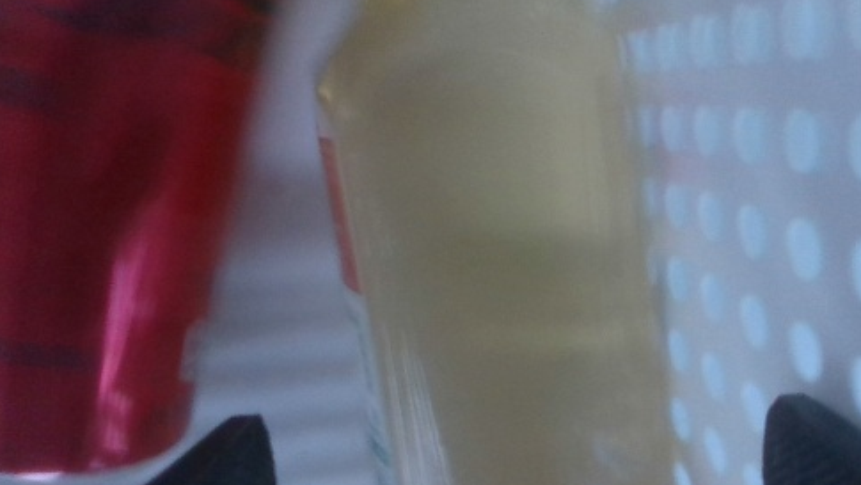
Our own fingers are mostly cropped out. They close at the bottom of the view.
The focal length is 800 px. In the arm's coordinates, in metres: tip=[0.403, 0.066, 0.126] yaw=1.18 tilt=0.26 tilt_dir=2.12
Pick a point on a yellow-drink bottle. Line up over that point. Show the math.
Yellow-drink bottle: at (499, 246)
Going straight down, the gripper lands at: (467, 344)
Gap right in the picture ≈ 0.008 m
Gap up in the picture ≈ 0.024 m
Picture right, in the arm's axes = (cos(yaw), sin(yaw)) = (cos(1.18), sin(1.18)) = (0.381, 0.925)
Picture up, in the arm's axes = (-sin(yaw), cos(yaw)) = (-0.925, 0.381)
Move = gap right × picture right + gap up × picture up = 0.008 × (0.381, 0.925) + 0.024 × (-0.925, 0.381) = (-0.019, 0.017) m
New position = tip + move = (0.403, 0.066) + (-0.019, 0.017) = (0.384, 0.083) m
Length of the move = √((-0.019)² + 0.017²) = 0.025 m
Lined up before moving (within 0.02 m)? 0.025 ≥ 0.02, so no
